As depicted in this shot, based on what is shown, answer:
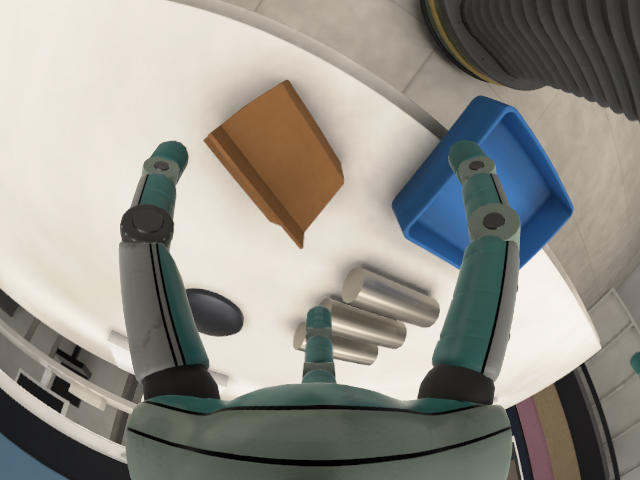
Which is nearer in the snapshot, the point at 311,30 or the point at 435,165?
the point at 435,165

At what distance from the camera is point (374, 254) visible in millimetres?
261

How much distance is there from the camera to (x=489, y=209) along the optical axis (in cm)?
7.0

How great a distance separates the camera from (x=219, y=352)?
41.0 centimetres

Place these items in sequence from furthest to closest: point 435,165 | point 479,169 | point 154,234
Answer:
1. point 435,165
2. point 479,169
3. point 154,234

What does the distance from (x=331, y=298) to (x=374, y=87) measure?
23.6 centimetres

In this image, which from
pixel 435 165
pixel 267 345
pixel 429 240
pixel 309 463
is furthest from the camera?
pixel 267 345

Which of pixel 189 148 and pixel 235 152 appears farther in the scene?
pixel 189 148

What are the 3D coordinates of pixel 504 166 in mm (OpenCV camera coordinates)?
(171, -68, 190)

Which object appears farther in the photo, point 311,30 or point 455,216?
point 311,30

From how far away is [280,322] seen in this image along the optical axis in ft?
1.113

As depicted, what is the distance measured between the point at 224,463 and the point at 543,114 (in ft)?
4.656

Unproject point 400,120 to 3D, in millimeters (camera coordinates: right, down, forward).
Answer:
(61, -91, 175)

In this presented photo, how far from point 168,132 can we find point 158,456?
0.218 m

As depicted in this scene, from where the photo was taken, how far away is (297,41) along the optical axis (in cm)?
17.5

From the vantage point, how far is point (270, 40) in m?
0.137

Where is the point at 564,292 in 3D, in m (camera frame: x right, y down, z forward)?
(0.482, 0.103, 0.337)

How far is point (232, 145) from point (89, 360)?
3.824m

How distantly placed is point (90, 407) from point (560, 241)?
191.06 inches

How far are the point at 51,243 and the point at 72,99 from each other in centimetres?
26.0

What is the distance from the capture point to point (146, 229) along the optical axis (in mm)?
64

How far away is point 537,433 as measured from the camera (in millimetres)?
1530

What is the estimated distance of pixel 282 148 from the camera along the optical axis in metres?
0.136
